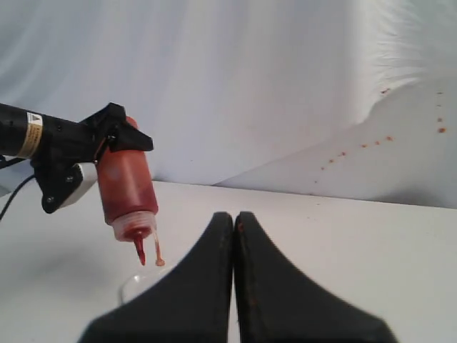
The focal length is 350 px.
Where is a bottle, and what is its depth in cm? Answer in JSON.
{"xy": [127, 194], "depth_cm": 45.2}
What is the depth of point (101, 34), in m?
0.77
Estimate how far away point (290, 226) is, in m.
0.64
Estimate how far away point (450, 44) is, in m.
0.52
